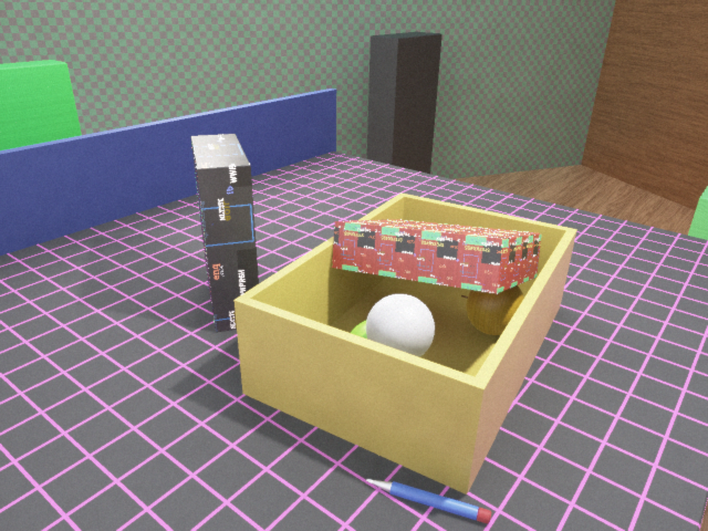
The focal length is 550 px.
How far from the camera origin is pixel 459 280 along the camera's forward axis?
23.39 inches

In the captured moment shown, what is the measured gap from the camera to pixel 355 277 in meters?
0.757

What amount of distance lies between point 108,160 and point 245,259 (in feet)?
1.568

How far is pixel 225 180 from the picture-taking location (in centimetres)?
62.9

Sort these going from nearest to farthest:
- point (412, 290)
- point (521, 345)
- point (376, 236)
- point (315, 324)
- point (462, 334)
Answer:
point (315, 324)
point (521, 345)
point (376, 236)
point (462, 334)
point (412, 290)

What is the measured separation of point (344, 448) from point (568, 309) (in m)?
0.412

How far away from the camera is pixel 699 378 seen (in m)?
0.647

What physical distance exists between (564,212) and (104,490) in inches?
37.42

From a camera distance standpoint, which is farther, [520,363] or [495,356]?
[520,363]

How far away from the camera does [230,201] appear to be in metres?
0.642

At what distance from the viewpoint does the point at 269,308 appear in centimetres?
54.2

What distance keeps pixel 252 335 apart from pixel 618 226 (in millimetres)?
801

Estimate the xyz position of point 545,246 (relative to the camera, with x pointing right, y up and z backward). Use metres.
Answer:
(0.261, 0.026, -0.751)

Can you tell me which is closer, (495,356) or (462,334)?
(495,356)

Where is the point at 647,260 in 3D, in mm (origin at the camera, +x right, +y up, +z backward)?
(493, 8, -926)

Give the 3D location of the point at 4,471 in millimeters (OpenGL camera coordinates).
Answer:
(-321, -190, -507)

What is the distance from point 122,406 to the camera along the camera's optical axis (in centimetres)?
58.7

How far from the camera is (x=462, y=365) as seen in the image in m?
0.656

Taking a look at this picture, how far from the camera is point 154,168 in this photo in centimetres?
107.4

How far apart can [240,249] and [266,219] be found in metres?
0.390

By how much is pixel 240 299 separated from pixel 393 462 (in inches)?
8.60

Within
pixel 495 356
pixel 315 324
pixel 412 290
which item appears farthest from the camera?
pixel 412 290
